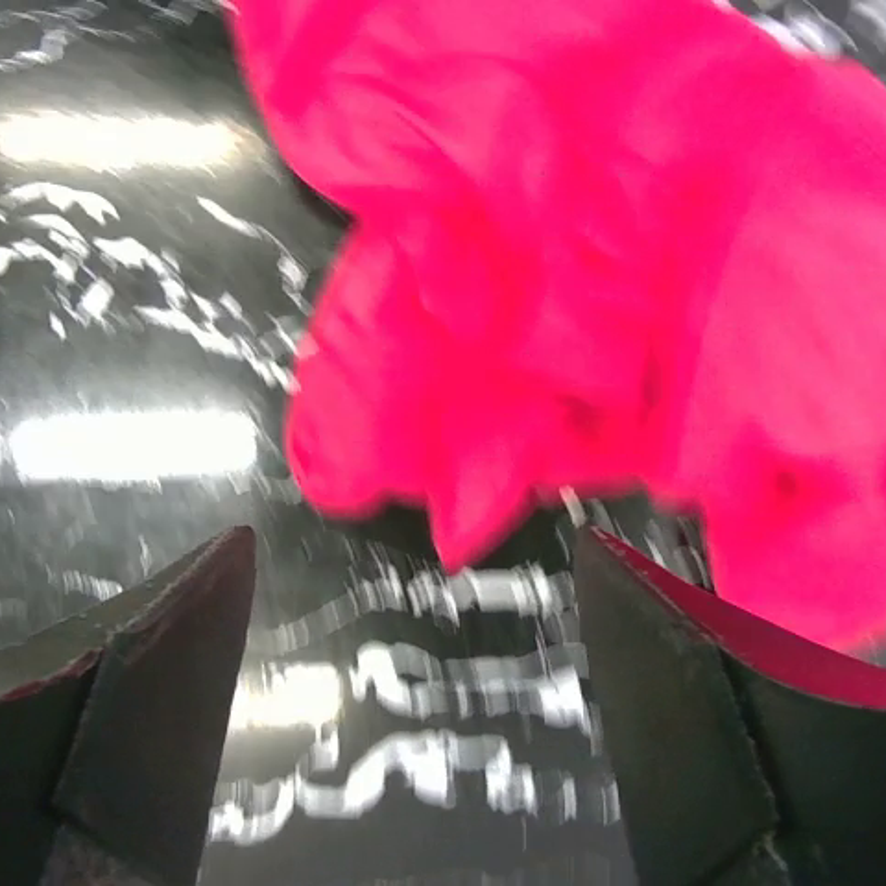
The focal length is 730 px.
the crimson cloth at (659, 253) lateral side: right
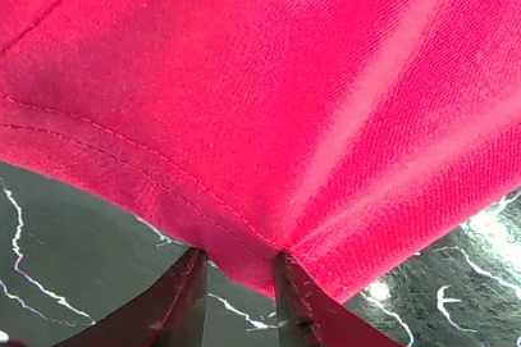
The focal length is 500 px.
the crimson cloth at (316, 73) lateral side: right
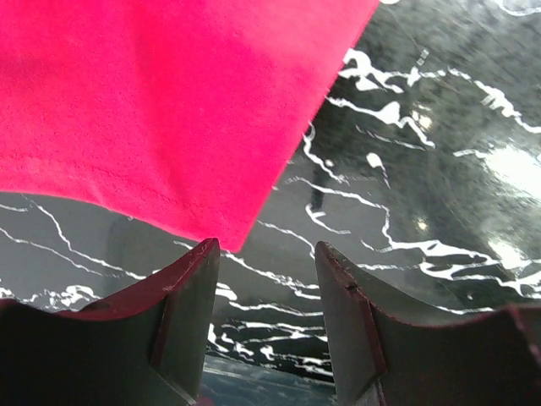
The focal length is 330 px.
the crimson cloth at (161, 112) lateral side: left
